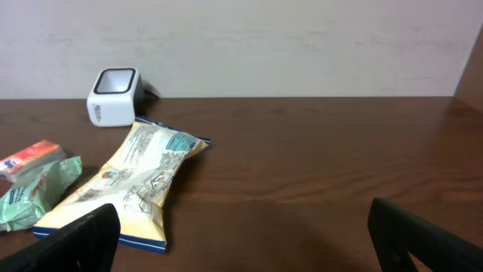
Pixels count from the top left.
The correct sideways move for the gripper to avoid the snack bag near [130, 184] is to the right.
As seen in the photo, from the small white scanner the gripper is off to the right.
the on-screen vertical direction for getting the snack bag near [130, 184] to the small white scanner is up
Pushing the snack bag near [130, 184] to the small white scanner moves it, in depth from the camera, farther
